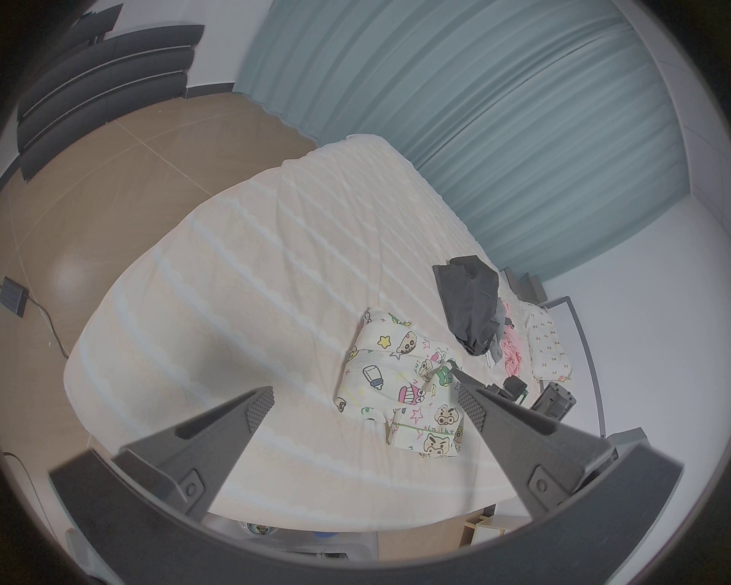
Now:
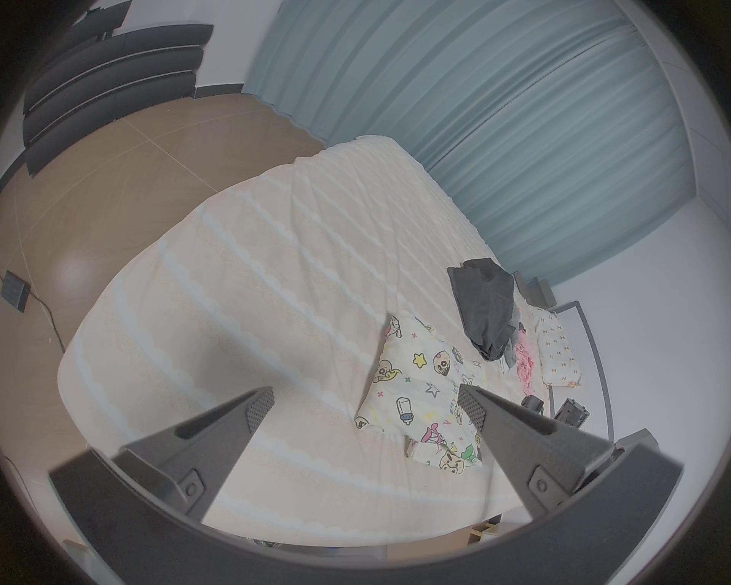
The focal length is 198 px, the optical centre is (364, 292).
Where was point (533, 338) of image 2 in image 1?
[523, 333]
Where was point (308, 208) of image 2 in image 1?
[293, 212]
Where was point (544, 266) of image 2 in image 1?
[535, 262]
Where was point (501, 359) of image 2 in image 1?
[487, 354]
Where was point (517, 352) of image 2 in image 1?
[505, 347]
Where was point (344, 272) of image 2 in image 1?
[327, 273]
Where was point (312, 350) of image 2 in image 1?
[296, 345]
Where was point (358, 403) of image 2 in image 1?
[340, 394]
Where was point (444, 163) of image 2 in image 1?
[435, 160]
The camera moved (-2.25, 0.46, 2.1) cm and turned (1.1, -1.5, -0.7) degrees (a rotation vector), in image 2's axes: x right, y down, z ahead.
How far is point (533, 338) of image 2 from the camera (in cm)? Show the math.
Same point in image 1: (523, 333)
Lens distortion: too large to triangulate
Estimated depth ~ 108.5 cm
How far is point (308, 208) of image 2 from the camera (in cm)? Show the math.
Same point in image 1: (293, 212)
Lens distortion: small
Corrected for the turn = (293, 212) rotated by (-1.1, 1.5, 0.7) degrees = (300, 216)
Disparity in x = 300 - 308 = -8 px, too small to triangulate
Estimated depth ~ 33.8 cm
